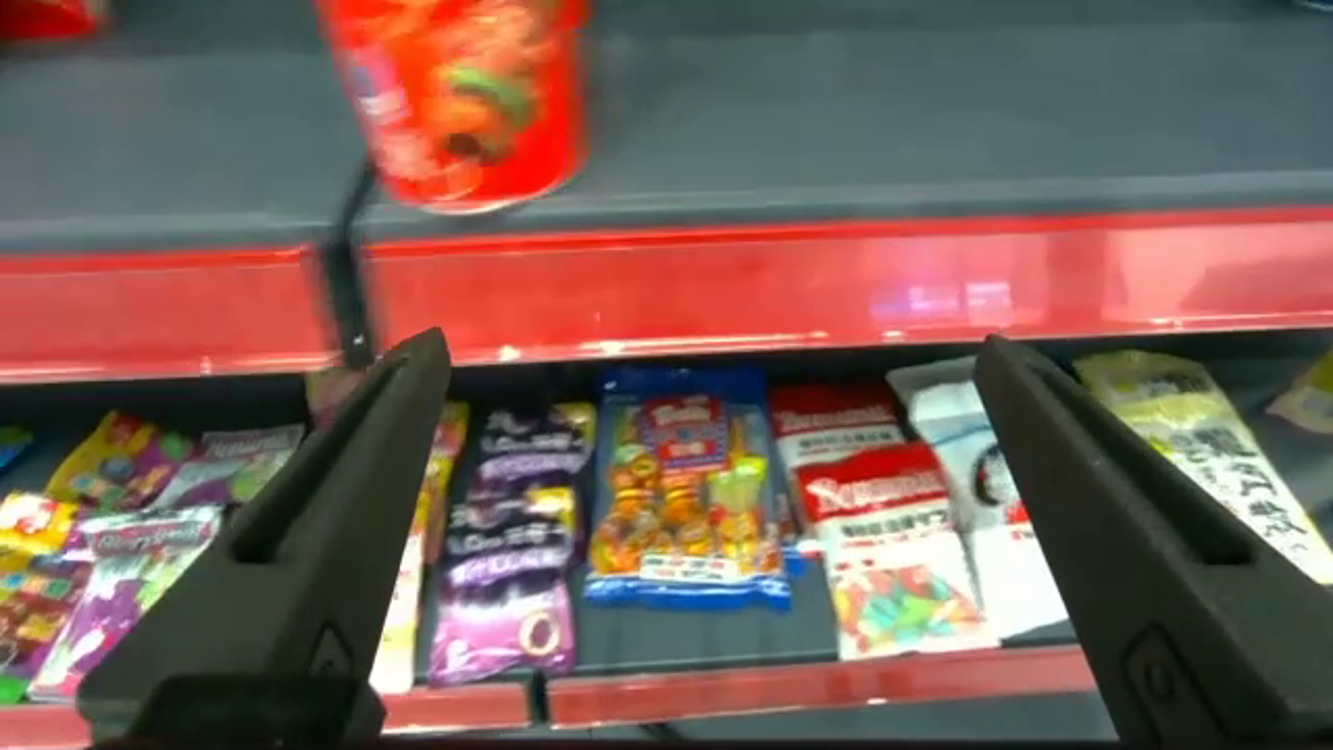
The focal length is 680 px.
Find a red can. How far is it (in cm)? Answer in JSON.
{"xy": [463, 105], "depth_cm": 18.6}
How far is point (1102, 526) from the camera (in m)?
0.089
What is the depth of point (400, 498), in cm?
10.4
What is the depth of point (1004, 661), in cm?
52.4
